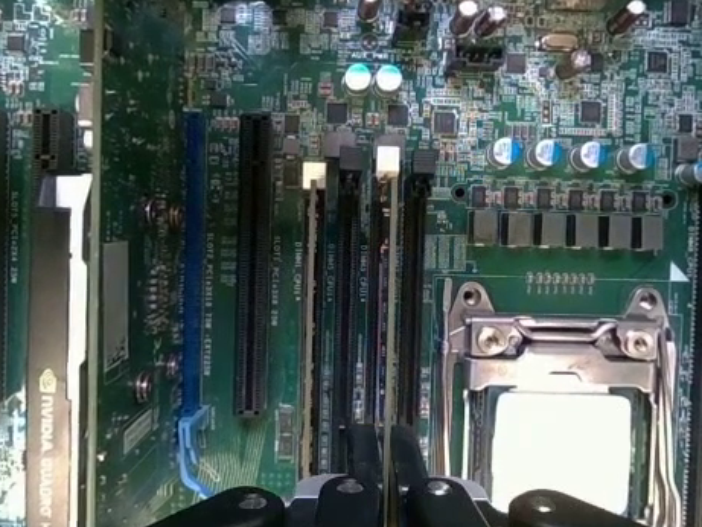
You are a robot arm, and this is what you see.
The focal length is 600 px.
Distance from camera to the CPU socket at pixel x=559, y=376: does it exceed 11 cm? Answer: yes
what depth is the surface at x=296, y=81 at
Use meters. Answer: 0.18
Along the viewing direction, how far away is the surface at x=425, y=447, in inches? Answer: 7
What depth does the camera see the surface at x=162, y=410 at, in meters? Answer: 0.16
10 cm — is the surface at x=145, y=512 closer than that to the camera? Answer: no
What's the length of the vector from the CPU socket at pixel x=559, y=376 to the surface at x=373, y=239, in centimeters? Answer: 7
